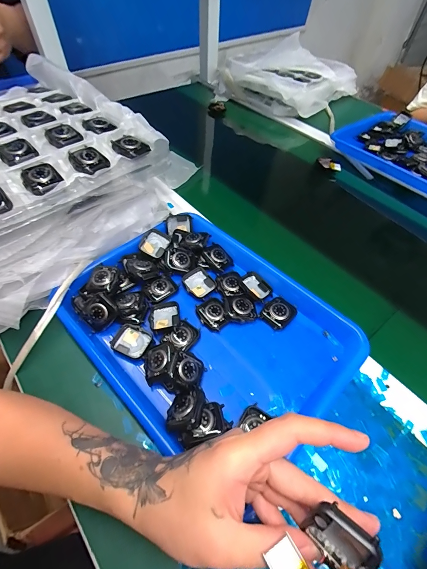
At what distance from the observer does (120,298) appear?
14.66 inches

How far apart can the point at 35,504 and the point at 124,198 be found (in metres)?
0.770

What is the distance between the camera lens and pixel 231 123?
2.792 ft

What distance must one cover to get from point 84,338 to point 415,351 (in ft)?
1.536

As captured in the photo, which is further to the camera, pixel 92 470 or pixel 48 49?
pixel 48 49

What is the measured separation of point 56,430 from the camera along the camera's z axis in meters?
0.236

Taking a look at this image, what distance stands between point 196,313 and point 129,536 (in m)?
0.224

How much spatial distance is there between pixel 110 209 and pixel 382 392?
0.403m

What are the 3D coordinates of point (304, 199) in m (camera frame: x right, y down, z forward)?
(0.532, -0.498, 1.682)

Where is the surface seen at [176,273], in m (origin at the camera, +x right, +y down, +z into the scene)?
(-0.052, -0.016, 0.406)

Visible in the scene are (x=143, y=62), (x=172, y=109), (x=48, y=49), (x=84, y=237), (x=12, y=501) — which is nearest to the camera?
(x=84, y=237)

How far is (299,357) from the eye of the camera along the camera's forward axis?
34.9cm

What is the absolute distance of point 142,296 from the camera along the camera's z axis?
38.3cm

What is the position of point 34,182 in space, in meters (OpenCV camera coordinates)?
(-0.199, -0.113, 0.319)

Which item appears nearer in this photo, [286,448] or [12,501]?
[286,448]

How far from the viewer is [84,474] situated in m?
0.211

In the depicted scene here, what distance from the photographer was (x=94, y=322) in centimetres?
35.3

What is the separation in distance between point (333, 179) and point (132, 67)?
4.013ft

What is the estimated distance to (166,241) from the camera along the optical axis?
43.4 centimetres

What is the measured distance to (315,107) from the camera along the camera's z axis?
0.734 metres

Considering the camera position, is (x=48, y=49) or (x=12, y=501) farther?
(x=12, y=501)

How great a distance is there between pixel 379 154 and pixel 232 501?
691 millimetres

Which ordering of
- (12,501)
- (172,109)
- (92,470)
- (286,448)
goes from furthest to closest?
(172,109) > (12,501) > (92,470) > (286,448)
